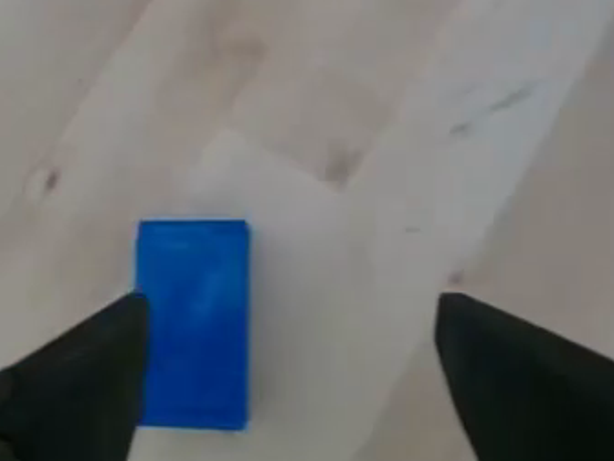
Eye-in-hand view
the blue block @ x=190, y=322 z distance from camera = 17.2 cm
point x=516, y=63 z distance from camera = 20.5 cm
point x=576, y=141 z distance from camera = 20.2 cm
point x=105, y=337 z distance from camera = 8.2 cm
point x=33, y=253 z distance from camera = 18.9 cm
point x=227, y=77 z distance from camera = 20.1 cm
